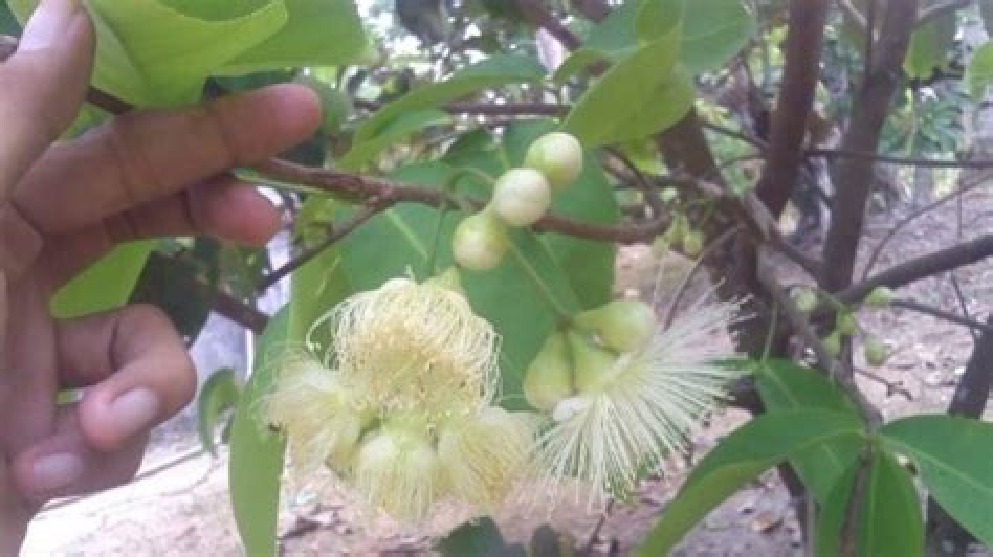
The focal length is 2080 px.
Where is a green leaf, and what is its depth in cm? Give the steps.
Location: (518, 269)
Edge pixels: (369, 223), (610, 279)
Size in the image = √((610 - 369)² + (279 - 223)²) = 247 px
Actual size ≈ 5.9 cm
Depth = focal length · actual size / size in the image = 2080 · 5.9 / 247 = 49.7 cm
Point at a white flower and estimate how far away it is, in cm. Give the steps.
Location: (642, 405)
Edge pixels: (554, 478), (736, 308)
Size in the image = √((736 - 554)² + (478 - 308)²) = 249 px
Actual size ≈ 5.7 cm
Depth = focal length · actual size / size in the image = 2080 · 5.7 / 249 = 47.6 cm
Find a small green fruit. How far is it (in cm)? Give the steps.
Location: (621, 323)
Edge pixels: (572, 321), (656, 325)
Size in the image = √((656 - 572)² + (325 - 321)²) = 84 px
Actual size ≈ 1.9 cm
Depth = focal length · actual size / size in the image = 2080 · 1.9 / 84 = 47.0 cm
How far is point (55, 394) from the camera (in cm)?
47.5
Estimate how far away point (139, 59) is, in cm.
41.0
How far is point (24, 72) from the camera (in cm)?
40.8
